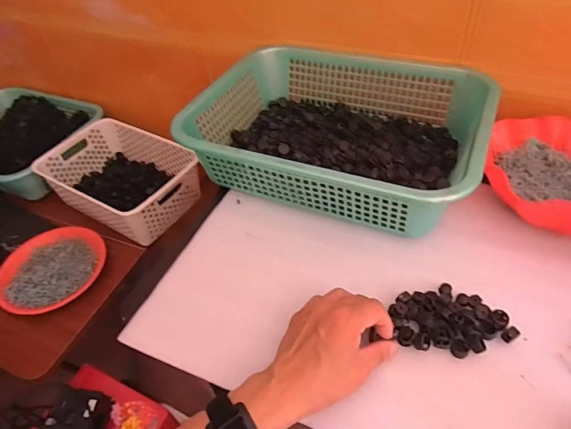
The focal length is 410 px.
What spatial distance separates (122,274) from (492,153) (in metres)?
0.67

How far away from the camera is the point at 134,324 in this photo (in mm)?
467

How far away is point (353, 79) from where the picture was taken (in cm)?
70.6

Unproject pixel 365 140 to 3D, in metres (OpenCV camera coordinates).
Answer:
(0.116, -0.108, 0.599)

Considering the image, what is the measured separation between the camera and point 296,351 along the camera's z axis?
364mm

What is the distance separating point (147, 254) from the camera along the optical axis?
83.4 cm

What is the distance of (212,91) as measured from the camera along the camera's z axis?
0.62 m

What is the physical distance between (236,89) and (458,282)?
1.430 feet

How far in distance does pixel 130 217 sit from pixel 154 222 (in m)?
0.06

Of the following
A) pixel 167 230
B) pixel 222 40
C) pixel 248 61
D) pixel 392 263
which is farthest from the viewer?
pixel 167 230

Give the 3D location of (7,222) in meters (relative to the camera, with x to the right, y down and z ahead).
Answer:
(-0.628, 0.017, 0.929)

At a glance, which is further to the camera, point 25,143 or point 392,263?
point 25,143

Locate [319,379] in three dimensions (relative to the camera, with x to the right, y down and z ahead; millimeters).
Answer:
(29, 141, 352)

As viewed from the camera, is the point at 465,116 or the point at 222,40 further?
the point at 222,40

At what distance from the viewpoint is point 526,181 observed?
0.52m

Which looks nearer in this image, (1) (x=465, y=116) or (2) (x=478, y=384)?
(2) (x=478, y=384)

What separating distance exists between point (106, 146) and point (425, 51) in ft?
2.42

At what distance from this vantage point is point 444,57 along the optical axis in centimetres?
63.4

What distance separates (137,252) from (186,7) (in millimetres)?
472

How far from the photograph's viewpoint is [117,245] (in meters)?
0.82

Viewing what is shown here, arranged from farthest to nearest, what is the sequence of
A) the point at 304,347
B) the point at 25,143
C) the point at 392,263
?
the point at 25,143 > the point at 392,263 > the point at 304,347

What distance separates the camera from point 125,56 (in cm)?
146.0

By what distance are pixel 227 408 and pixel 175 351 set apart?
0.16m
